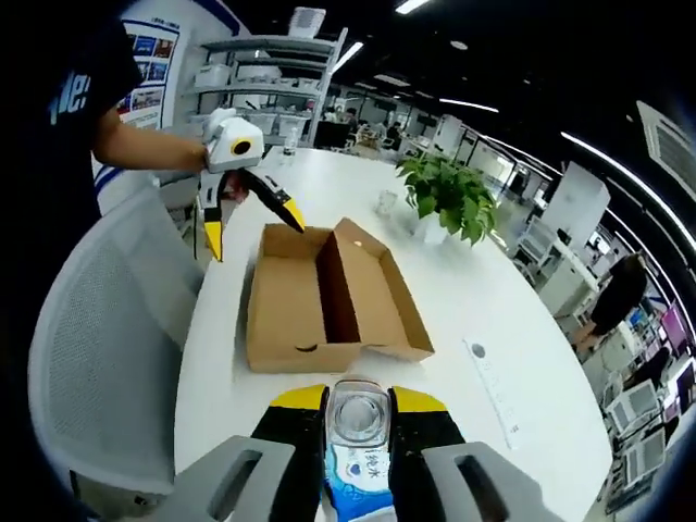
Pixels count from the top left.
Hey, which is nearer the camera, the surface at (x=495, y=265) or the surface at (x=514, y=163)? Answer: surface at (x=495, y=265)
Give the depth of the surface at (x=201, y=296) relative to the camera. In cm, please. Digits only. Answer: 37
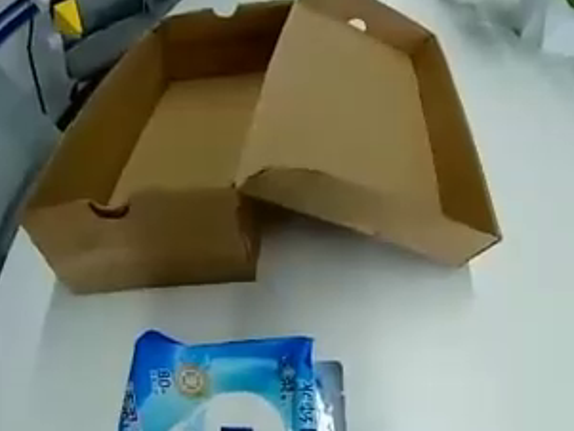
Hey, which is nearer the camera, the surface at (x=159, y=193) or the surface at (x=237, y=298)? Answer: surface at (x=159, y=193)
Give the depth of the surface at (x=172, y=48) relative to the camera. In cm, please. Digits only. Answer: 44
